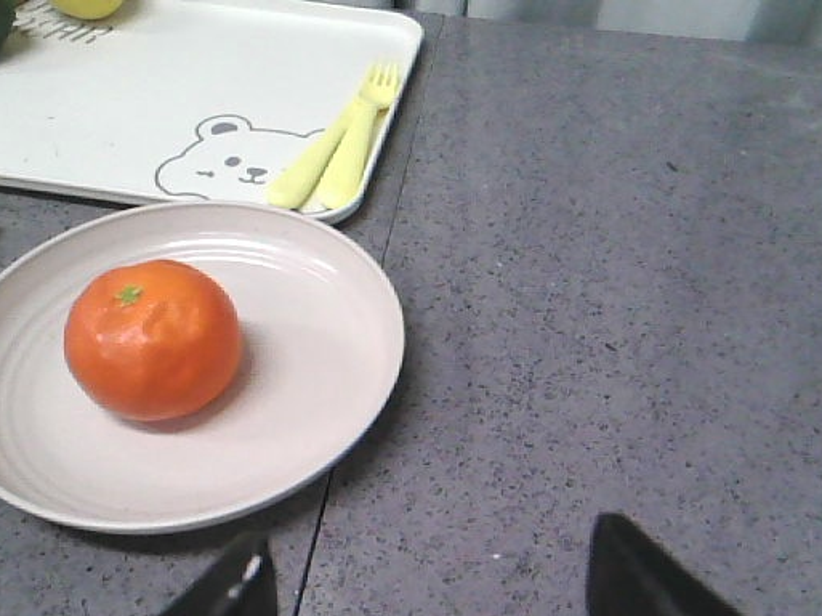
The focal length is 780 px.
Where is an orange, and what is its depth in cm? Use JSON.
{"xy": [153, 344], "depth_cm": 32.4}
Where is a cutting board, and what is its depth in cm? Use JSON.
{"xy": [167, 100], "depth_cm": 55.1}
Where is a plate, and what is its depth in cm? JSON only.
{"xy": [318, 305], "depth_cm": 40.1}
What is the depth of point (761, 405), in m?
0.366
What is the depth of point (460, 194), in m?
0.481
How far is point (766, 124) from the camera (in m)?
0.544
